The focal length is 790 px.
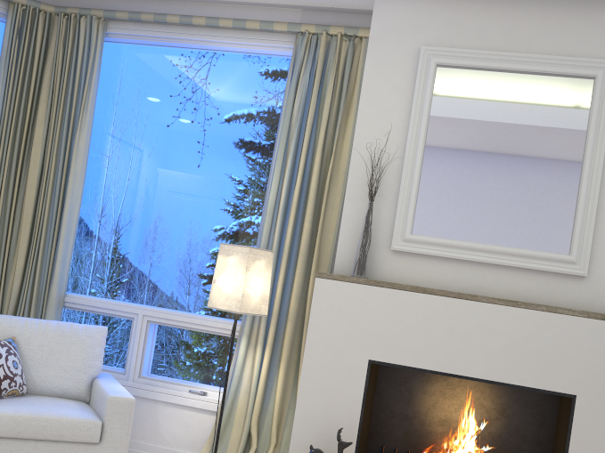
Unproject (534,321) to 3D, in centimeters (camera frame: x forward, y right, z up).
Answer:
(336, 98, -40)

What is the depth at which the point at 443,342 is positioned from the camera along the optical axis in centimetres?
342

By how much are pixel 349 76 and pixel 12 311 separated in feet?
7.33

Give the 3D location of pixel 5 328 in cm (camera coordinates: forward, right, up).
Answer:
(367, -141, -49)

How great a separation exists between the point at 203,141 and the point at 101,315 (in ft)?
3.64

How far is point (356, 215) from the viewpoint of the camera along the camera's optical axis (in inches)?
144

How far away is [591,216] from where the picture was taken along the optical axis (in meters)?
3.43

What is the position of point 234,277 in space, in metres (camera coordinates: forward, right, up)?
(3.69, -0.32, -0.24)

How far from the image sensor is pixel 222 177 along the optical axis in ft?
14.1

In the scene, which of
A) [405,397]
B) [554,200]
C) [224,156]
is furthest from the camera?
[224,156]

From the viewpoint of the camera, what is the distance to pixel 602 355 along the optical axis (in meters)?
3.29

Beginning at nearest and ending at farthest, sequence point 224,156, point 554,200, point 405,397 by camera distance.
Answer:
point 554,200 → point 405,397 → point 224,156

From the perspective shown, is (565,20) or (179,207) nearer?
(565,20)

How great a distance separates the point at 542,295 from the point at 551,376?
360 millimetres

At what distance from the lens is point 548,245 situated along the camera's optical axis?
347 centimetres

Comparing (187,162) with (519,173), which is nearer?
(519,173)

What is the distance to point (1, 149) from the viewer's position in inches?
170

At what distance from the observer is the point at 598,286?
342cm

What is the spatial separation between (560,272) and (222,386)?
1.80 meters

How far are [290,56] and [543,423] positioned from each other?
7.47 feet

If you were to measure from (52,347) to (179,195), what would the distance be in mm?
1099

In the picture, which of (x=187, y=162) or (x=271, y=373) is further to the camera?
(x=187, y=162)

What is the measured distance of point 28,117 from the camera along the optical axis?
14.4 ft
